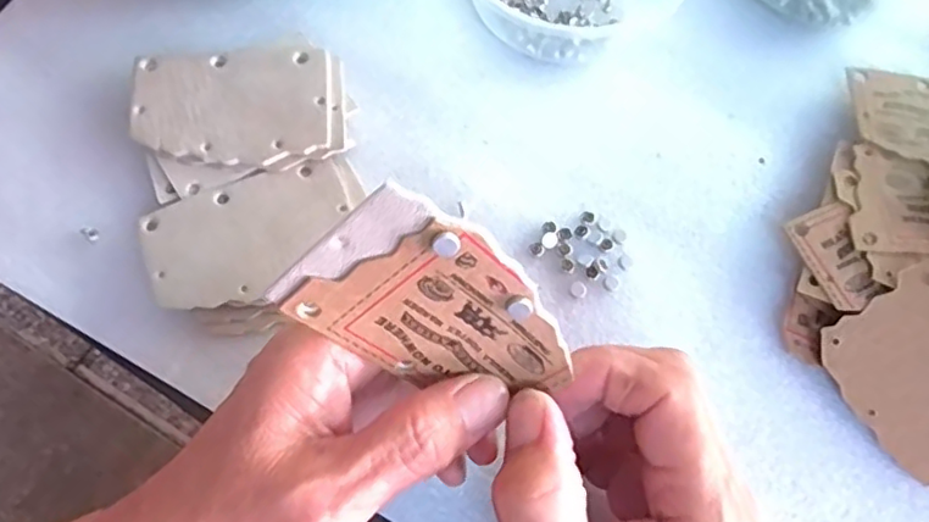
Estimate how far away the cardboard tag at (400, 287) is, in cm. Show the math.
Opposite edges: (314, 244), (570, 380)
Physical size: about 8.1 cm
Apparent size = sqrt((570 - 314)^2 + (380 - 244)^2) = 290 px
Focal length: about 690 px
Distance = focal length * physical size / apparent size = 690 * 8.1 / 290 = 19.3 cm
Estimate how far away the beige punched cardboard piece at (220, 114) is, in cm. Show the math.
Opposite edges: (130, 112), (334, 104)
Physical size: about 8.9 cm
Apparent size = sqrt((334 - 130)^2 + (112 - 104)^2) = 204 px
Distance = focal length * physical size / apparent size = 690 * 8.9 / 204 = 30.1 cm
